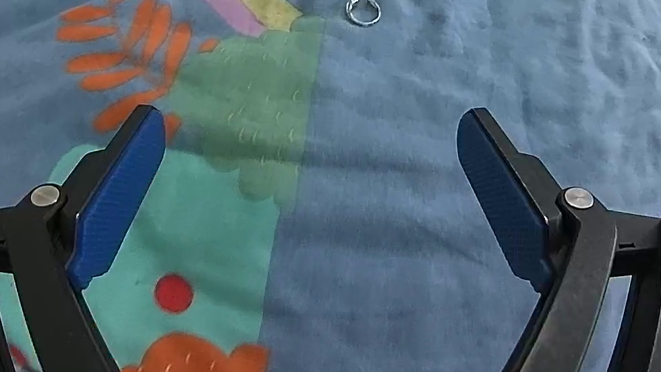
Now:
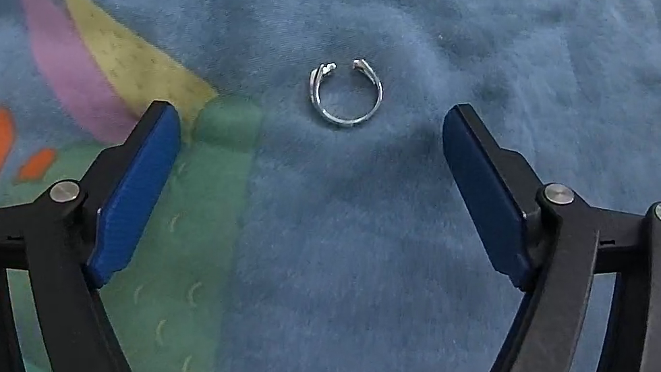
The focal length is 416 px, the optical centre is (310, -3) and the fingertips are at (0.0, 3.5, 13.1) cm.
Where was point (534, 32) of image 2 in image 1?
out of view
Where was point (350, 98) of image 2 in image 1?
[365, 13]
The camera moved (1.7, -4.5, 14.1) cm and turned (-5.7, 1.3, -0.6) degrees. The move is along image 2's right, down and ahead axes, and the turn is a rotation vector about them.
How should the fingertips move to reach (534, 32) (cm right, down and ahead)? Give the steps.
Match in image 1: out of view, so can't triangulate
Estimated depth ≈ 14.3 cm
Right of the camera ≈ 8.6 cm
Down from the camera ≈ 1.3 cm
Offset = (right, down, depth) - fingertips = (8.6, 1.3, 14.3) - (0.0, 3.5, 13.1) = (8.6, -2.2, 1.2) cm
If I closed now, would that point be between the fingertips? no
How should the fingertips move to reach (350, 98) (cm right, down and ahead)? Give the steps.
Match in image 1: (365, 13)
Lens distortion: small
Corrected for the turn = (365, 13) rotated by (5.7, -1.3, 0.6) degrees = (356, -28)
Shift in y = -28 - 98 = -126 px
Pixels from centre = -28 - (-3) = -25 px
Depth = (focal length * move down - pixels from centre * move ahead) / shift = (416 * (-4.5) - (-25) * 14.1) / (-126) = (-1872 - (-352.5)) / (-126) = -1519.5 / (-126) = 12.1 cm
Right of the camera = (x - centre x) * depth / focal length = (350 - 310) * 12.1 / 416 = 1.2 cm
Down from the camera = (y - centre y) * depth / focal length = (98 - (-3)) * 12.1 / 416 = 2.9 cm
Offset = (right, down, depth) - fingertips = (1.2, 2.9, 12.1) - (0.0, 3.5, 13.1) = (1.2, -0.6, -1.0) cm
If I closed now, would that point be between the fingertips? yes
